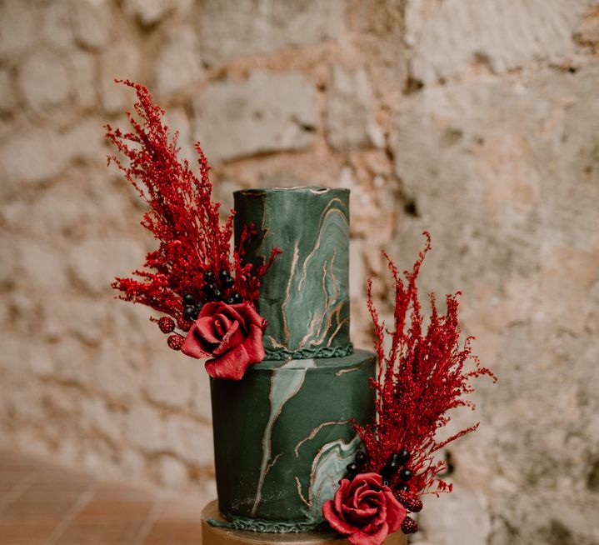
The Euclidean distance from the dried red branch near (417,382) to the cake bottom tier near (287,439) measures one hundred twenty-seven millimetres.
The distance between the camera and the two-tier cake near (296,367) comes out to one thousand thirty-two millimetres.
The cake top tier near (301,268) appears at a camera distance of one thousand fifty-eight millimetres.
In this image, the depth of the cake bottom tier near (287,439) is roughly one thousand thirty-two millimetres.
